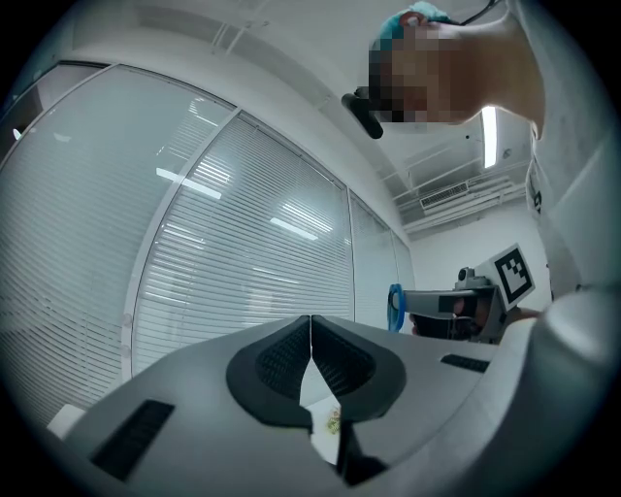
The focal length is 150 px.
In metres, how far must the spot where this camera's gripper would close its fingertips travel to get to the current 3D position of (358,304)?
0.984

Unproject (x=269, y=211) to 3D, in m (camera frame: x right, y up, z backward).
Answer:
(-0.207, 0.181, -0.696)

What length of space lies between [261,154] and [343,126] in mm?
1764

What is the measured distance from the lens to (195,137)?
0.475m

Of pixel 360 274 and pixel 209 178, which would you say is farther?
pixel 360 274

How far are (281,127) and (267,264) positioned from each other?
988 millimetres

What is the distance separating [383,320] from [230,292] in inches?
51.20

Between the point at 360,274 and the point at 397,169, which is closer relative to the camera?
the point at 360,274

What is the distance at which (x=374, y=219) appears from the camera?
1.631 m

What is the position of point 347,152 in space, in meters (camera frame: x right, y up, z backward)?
(0.470, 1.222, -1.664)

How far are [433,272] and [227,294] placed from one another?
3.363 metres

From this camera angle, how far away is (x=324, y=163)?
1122 mm

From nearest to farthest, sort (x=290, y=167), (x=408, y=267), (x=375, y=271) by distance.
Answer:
(x=290, y=167) < (x=375, y=271) < (x=408, y=267)

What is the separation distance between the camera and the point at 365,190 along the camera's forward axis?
65.73 inches

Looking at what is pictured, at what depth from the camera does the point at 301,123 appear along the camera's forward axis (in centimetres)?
108.7

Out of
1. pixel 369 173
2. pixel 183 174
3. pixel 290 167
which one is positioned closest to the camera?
pixel 183 174

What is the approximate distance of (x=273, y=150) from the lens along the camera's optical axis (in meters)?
0.814

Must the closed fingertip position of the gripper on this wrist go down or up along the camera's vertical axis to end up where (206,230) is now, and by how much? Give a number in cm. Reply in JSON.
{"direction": "up", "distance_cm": 11.7}

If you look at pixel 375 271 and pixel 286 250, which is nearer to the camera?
pixel 286 250

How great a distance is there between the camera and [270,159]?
2.558 ft

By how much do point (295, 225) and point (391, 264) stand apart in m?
1.441

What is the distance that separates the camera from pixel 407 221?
9.635 feet

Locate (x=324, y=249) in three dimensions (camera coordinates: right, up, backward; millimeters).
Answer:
(82, -14, -894)

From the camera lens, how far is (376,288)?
4.063 feet

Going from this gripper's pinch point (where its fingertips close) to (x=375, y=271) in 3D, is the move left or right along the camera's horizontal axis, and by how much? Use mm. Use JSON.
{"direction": "right", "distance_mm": 581}

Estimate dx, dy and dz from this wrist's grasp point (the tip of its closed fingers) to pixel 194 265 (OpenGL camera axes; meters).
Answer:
(-0.409, -0.008, -0.314)

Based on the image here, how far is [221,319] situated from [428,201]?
322.4 centimetres
